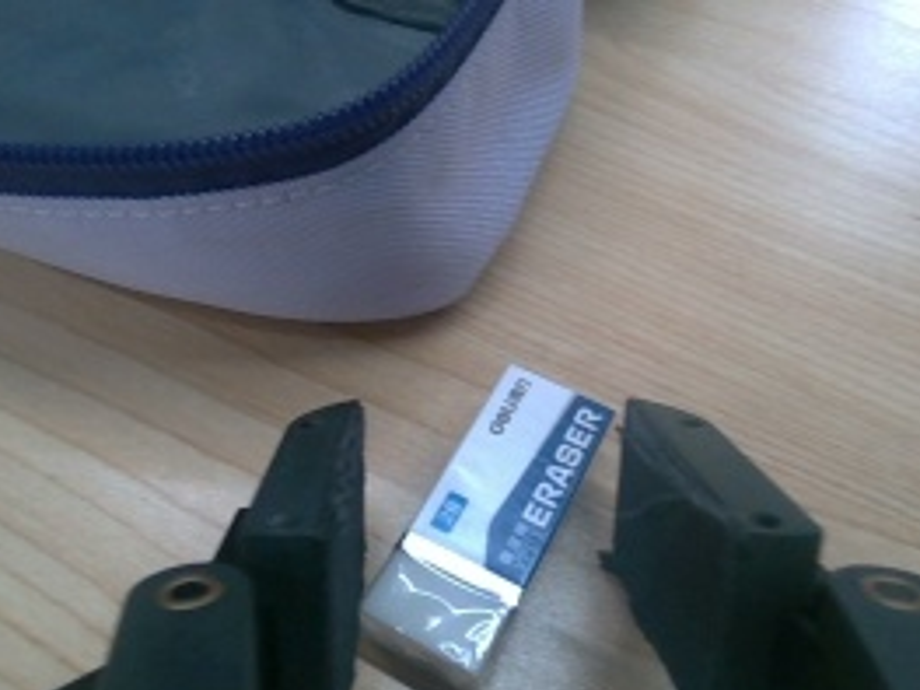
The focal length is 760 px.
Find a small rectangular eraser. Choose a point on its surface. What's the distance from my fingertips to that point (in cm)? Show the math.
Where the fingertips would meet: at (489, 463), depth ~ 11.2 cm
Small rectangular eraser: at (453, 579), depth ~ 9.6 cm
Ahead = object depth - fingertip depth = 9.6 - 11.2 = -1.6 cm
Right of the fingertips ~ -0.6 cm
Down from the fingertips ~ 1.4 cm
Distance = sqrt(ahead**2 + right**2 + down**2) = sqrt((-1.6)**2 + (-0.6)**2 + 1.4**2) = 2.2 cm
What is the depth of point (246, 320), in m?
0.13
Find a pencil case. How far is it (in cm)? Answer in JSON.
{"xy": [253, 155], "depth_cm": 9.1}
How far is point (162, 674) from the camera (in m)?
0.06
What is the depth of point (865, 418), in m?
0.12
